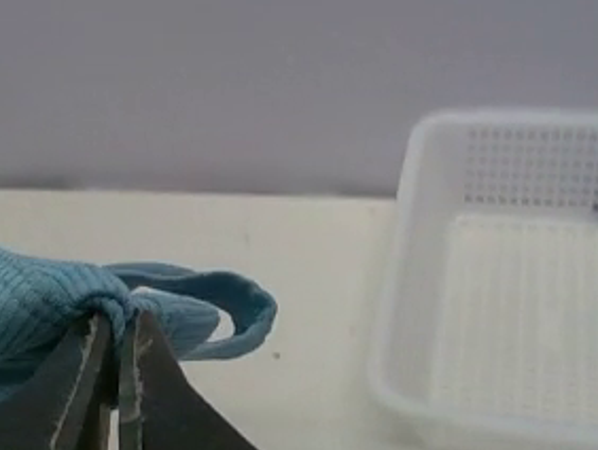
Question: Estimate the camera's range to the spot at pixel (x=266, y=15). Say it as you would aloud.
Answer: Seventy-nine centimetres

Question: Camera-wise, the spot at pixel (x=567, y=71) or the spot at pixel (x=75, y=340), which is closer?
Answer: The spot at pixel (x=75, y=340)

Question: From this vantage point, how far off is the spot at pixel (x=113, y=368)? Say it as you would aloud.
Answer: Twelve centimetres

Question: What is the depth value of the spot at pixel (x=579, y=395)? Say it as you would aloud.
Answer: Seventy-one centimetres

